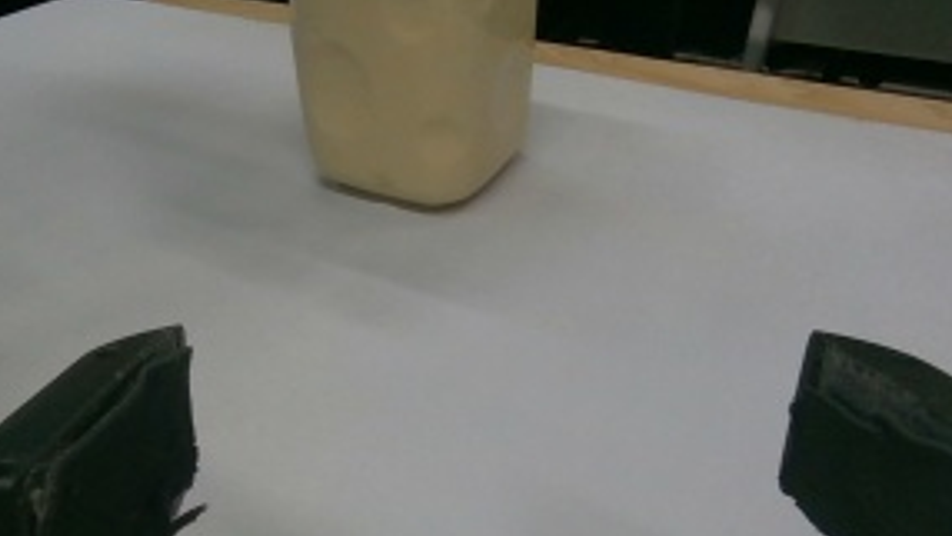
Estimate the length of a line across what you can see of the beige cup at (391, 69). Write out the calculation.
True span ~ 9.8 cm
Opposite edges: (297, 69), (530, 69)
Span in the image = 530 - 297 = 233 px
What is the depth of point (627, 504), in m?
0.19
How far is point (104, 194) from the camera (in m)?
0.33
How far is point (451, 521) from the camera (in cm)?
18.8
